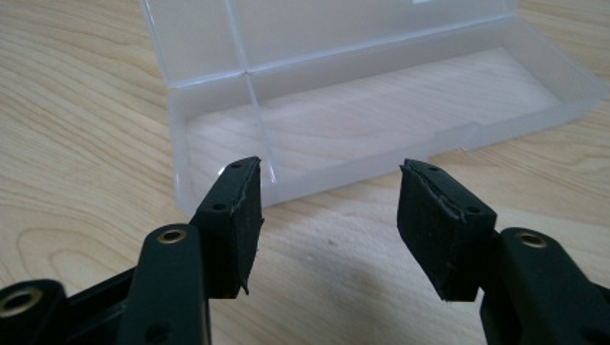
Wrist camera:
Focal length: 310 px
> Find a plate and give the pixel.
Plate not found
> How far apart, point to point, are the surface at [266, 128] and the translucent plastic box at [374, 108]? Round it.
6cm
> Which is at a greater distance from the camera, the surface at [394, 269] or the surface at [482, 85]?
The surface at [482, 85]
